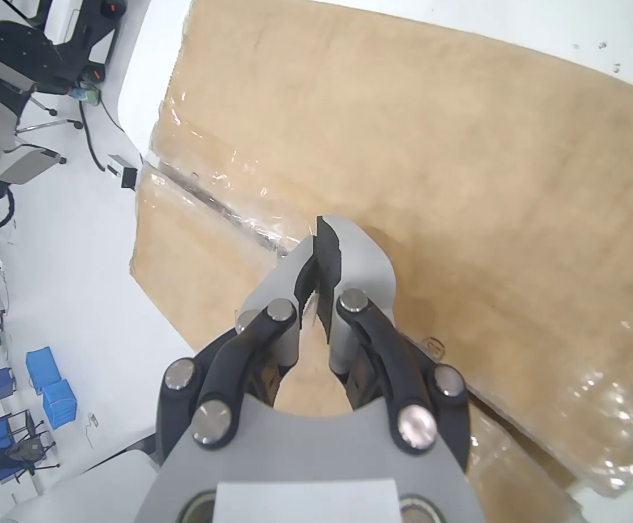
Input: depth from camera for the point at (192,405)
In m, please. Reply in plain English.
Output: The point at (192,405) sits about 0.069 metres away.
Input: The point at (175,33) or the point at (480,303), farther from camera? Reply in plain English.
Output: The farther one is the point at (175,33).
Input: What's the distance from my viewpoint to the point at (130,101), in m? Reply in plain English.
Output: 0.501 metres from the camera.
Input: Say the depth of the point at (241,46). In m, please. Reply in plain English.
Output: 0.142 metres, roughly.
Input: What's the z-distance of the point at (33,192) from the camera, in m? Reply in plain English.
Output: 2.310 metres, roughly.
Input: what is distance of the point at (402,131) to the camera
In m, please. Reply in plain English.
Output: I'd estimate 0.107 metres.
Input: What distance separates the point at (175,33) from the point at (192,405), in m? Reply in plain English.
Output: Roughly 0.561 metres.
